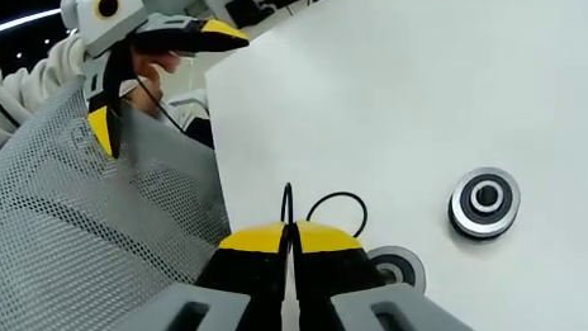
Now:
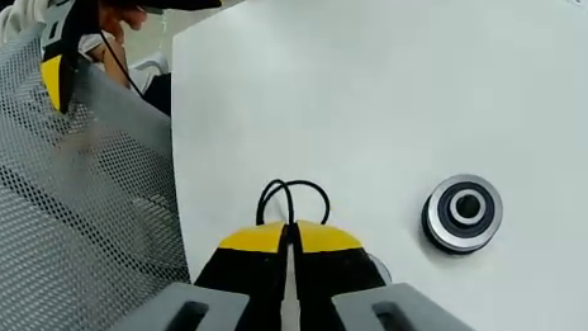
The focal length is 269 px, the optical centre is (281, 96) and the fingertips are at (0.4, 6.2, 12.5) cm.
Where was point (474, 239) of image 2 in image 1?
[494, 225]
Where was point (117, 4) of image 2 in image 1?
[150, 51]
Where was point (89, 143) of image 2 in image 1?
[142, 180]
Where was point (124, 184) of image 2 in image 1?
[178, 213]
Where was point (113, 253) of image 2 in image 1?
[173, 273]
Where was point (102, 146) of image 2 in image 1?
[154, 181]
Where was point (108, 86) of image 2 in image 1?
[151, 128]
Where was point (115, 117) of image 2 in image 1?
[163, 154]
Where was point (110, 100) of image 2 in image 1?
[156, 140]
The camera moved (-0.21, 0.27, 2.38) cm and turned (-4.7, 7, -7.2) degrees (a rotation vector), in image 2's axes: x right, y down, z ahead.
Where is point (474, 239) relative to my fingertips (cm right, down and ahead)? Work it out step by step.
In image 1: (494, 225)
Lens distortion: large, but it mostly cancels out here
With the camera's turn undone = (494, 225) rotated by (4.7, -7, 7.2) degrees = (425, 211)
Disparity in x = 425 − 474 = -49 px
Pixels from centre = 425 − 281 = 144 px
Depth = (focal length × move right − pixels from centre × move ahead) ÷ disparity = (269 × (-0.21) − 144 × 2.38) ÷ (-49) = (-56.49 − 342.72) ÷ (-49) = -399.21 ÷ (-49) = 8.1 cm
Right of the camera ≈ 8.3 cm
Down from the camera ≈ 6.2 cm
Offset = (right, down, depth) − fingertips = (8.3, 6.2, 8.1) − (0.4, 6.2, 12.5) = (7.9, 0.0, -4.4) cm
Would the fingertips close on that exact spot? no
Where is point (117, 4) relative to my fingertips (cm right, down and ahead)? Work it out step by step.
In image 1: (150, 51)
Lens distortion: too large to triangulate
Depth by eye ≈ 23.0 cm
Right of the camera ≈ -17.0 cm
Down from the camera ≈ -9.5 cm
Offset = (right, down, depth) − fingertips = (-17.0, -9.5, 23.0) − (0.4, 6.2, 12.5) = (-17.4, -15.7, 10.5) cm
Would the fingertips close on that exact spot? no
